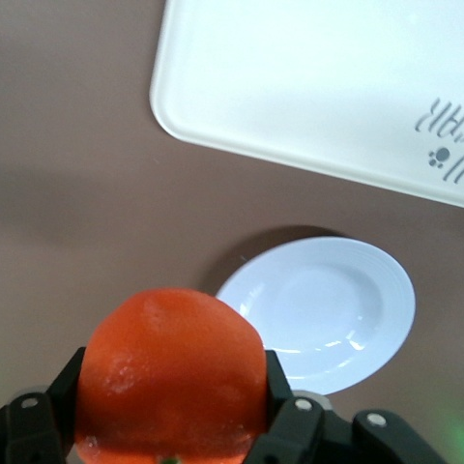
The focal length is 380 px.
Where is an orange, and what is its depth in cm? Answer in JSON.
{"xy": [172, 384], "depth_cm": 11.7}
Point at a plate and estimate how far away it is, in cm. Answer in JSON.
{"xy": [327, 302], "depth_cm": 41.2}
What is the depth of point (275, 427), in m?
0.10
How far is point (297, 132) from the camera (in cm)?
32.6
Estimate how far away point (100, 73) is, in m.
0.30
